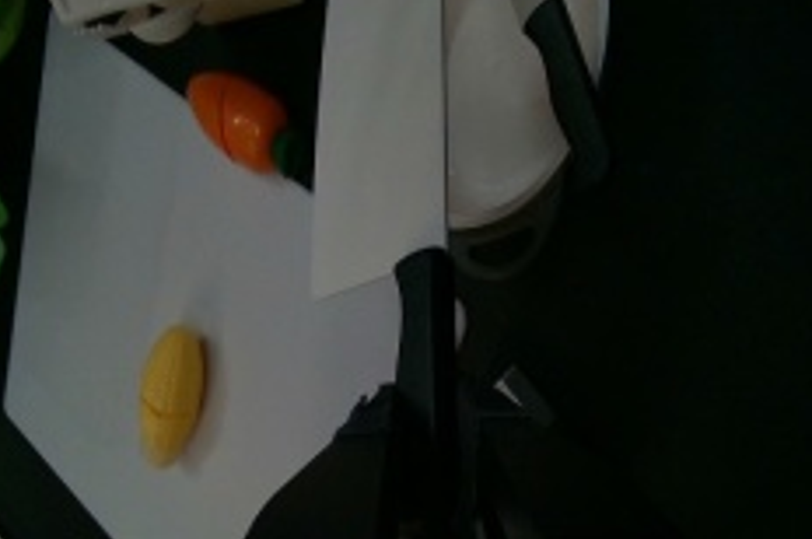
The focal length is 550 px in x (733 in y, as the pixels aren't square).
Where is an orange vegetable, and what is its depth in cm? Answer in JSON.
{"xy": [236, 113], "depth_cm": 30.9}
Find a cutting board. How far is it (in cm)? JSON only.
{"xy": [134, 225], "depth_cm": 39.6}
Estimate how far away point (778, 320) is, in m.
0.22
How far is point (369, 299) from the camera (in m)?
0.31
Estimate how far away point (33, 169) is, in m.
0.45
